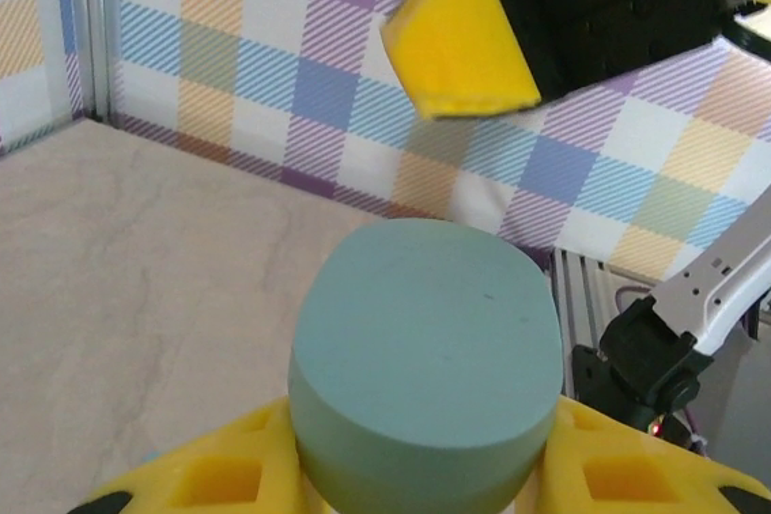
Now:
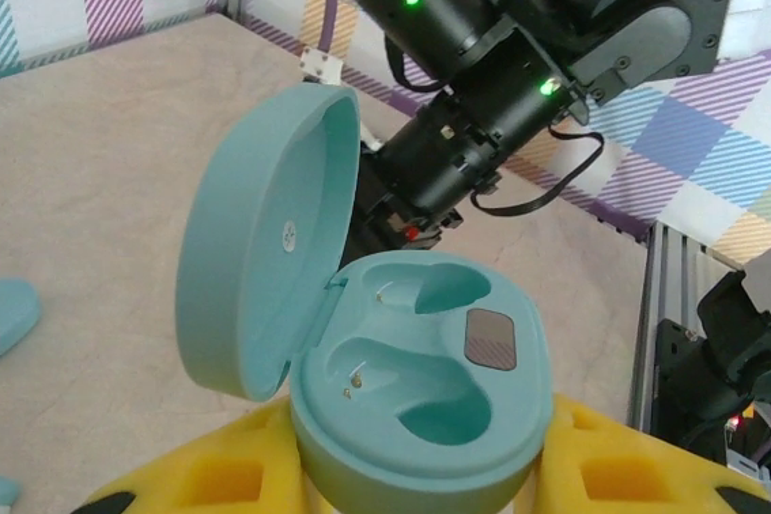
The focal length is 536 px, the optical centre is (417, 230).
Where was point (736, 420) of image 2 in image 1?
[656, 428]
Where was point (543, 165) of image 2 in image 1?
[441, 213]
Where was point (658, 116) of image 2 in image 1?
[535, 153]
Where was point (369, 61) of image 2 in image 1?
[255, 143]
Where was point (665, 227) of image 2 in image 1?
[563, 252]
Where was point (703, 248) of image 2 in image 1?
[600, 264]
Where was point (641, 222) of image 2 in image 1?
[541, 251]
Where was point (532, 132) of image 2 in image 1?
moved
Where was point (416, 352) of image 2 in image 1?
moved
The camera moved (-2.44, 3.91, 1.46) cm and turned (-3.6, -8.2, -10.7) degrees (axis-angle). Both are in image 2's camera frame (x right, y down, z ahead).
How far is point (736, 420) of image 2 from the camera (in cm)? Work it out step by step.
Match in image 1: (656, 428)
Lens distortion: small
With the camera's turn undone = (656, 428) rotated by (3.6, 8.2, 10.7) degrees = (706, 453)
Shift in y = 453 - 420 = 33 px
Pixels from centre = 453 - 230 = 223 px
Depth = (focal length * move down - pixels from centre * move ahead) / shift = (536 * 3.91 - 223 * 1.46) / 33 = (2095.76 - 325.58) / 33 = 1770.18 / 33 = 53.6 cm
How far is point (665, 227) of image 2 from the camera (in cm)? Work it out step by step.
Match in image 1: (563, 252)
Lens distortion: small
With the camera's turn undone = (563, 252) rotated by (3.6, 8.2, 10.7) degrees = (645, 254)
Shift in y = 254 - 227 = 27 px
Pixels from centre = 254 - 230 = 24 px
Depth = (focal length * move down - pixels from centre * move ahead) / shift = (536 * 3.91 - 24 * 1.46) / 27 = (2095.76 - 35.04) / 27 = 2060.72 / 27 = 76.3 cm
